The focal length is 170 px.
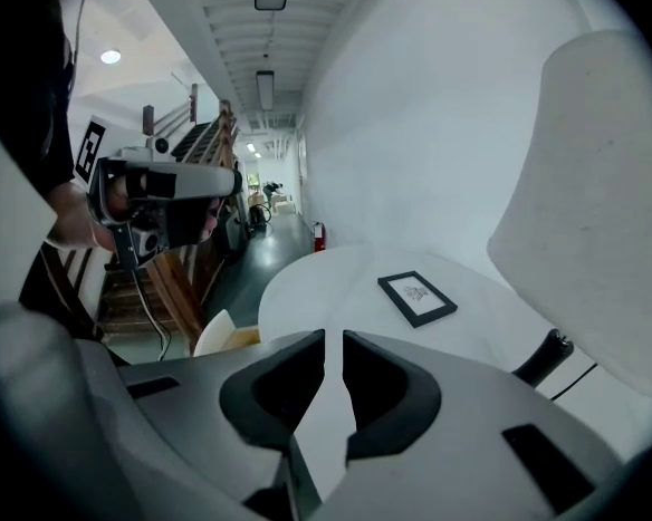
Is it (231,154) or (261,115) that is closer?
(231,154)

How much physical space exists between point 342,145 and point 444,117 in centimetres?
95.6

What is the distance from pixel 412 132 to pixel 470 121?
0.846ft

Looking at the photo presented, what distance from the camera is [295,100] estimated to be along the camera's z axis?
7.847 ft

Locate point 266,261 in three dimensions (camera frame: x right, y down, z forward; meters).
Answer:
(-0.794, 0.019, 2.184)

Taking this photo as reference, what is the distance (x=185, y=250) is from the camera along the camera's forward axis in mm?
1048

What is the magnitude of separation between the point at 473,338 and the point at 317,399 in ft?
0.942

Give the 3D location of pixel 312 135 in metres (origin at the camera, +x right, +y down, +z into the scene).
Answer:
(-0.214, -1.725, 1.984)

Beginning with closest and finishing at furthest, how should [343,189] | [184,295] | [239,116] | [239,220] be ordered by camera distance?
[184,295]
[343,189]
[239,220]
[239,116]

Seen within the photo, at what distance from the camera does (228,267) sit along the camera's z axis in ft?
6.699

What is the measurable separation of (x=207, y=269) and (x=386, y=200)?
1710 mm

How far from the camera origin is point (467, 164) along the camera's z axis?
0.352 meters

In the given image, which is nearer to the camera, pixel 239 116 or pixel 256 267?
pixel 256 267

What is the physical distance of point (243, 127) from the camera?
3.156 metres

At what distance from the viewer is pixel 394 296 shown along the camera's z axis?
349mm

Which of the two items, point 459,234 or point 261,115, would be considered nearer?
point 459,234

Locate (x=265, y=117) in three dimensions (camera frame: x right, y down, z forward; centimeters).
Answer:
(-139.3, -311.7, 289.5)

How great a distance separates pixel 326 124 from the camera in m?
1.398

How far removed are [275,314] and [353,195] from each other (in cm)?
103.2

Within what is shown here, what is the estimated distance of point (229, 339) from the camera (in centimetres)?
43.3

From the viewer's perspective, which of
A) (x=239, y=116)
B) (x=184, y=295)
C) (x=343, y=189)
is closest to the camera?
(x=184, y=295)

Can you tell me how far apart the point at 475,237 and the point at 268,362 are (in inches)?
22.45

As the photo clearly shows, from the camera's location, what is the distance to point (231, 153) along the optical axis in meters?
2.186
